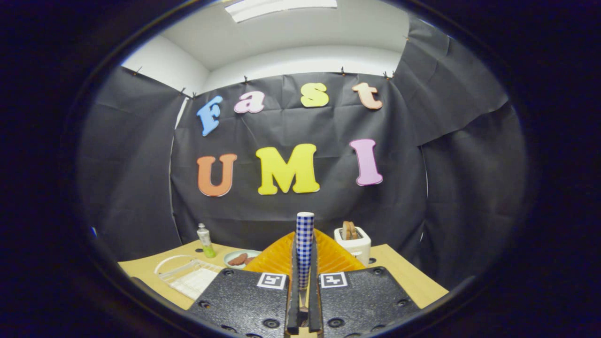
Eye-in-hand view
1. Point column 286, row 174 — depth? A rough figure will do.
Roughly 85 centimeters.
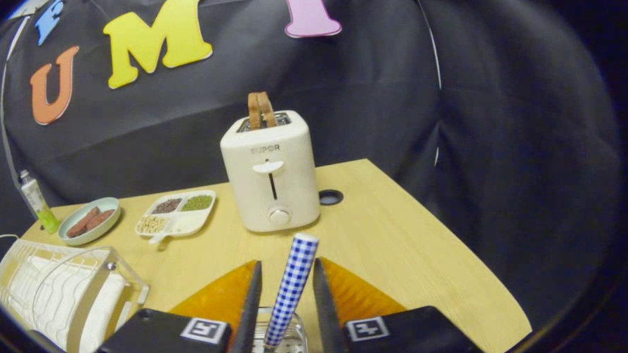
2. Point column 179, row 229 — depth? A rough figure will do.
Roughly 34 centimeters.
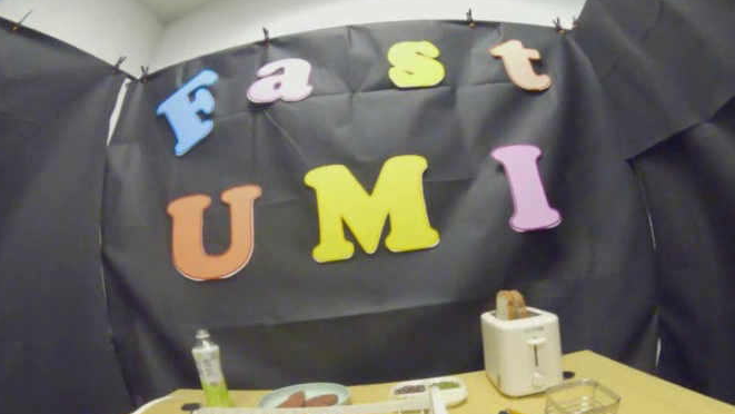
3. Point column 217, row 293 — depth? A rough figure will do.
Roughly 96 centimeters.
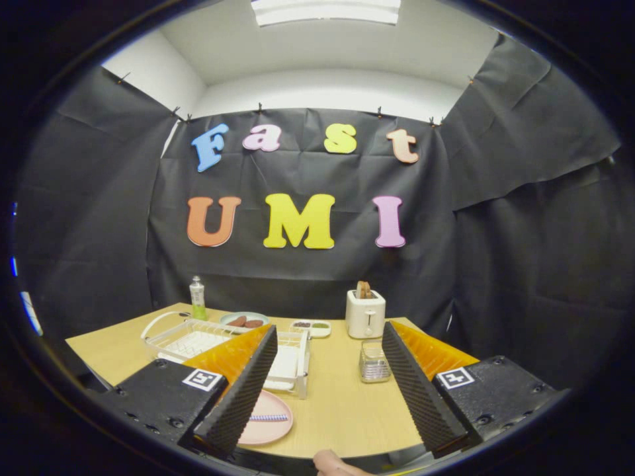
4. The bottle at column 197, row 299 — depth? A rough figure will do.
Roughly 73 centimeters.
